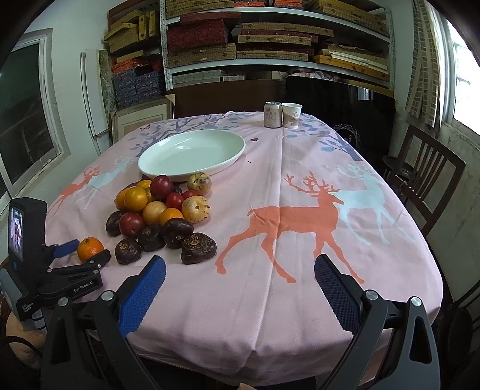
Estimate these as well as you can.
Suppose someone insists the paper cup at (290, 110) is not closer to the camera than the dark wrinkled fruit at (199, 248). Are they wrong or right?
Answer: Right.
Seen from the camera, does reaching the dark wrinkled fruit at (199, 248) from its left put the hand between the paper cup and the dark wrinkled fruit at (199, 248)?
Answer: No.
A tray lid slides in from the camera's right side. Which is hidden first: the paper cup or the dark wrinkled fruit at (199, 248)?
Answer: The paper cup.
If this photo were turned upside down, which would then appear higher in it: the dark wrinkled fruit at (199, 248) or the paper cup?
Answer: The dark wrinkled fruit.
